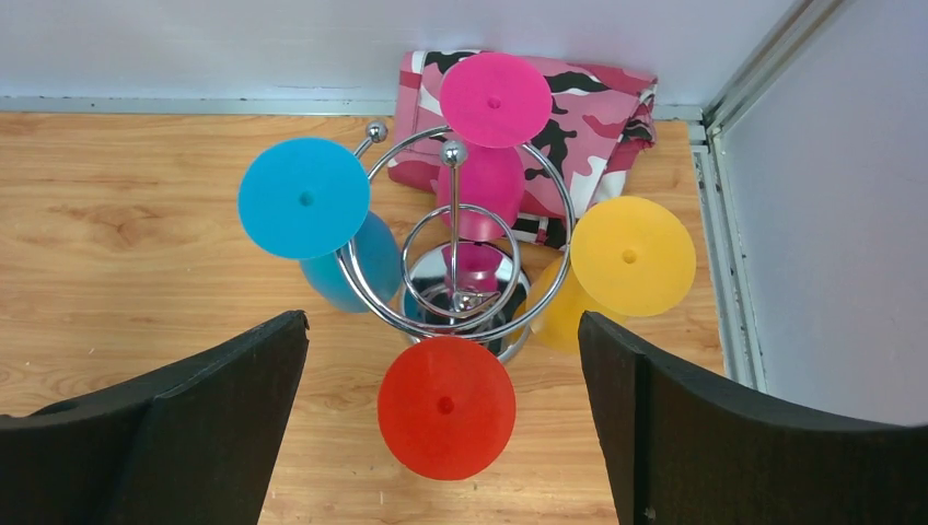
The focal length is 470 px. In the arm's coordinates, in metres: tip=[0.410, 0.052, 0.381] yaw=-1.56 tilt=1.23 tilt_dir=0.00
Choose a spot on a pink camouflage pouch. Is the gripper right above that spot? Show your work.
Pink camouflage pouch: at (598, 131)
Going straight down, the gripper lands at: (445, 372)
Error right in the image ≈ 0.153 m
Error up in the image ≈ 0.261 m
Image right, in the arm's axes = (cos(yaw), sin(yaw)) = (cos(-1.56), sin(-1.56)) = (0.011, -1.000)
Image up, in the arm's axes = (-sin(yaw), cos(yaw)) = (1.000, 0.011)
Move = error right · image right + error up · image up = 0.153 · (0.011, -1.000) + 0.261 · (1.000, 0.011) = (0.263, -0.150) m
New position = tip + move = (0.410, 0.052) + (0.263, -0.150) = (0.673, -0.098) m
Length of the move = √(0.263² + (-0.150)²) = 0.303 m
Lined up (within 0.02 m)? 0.303 ≥ 0.02, so no
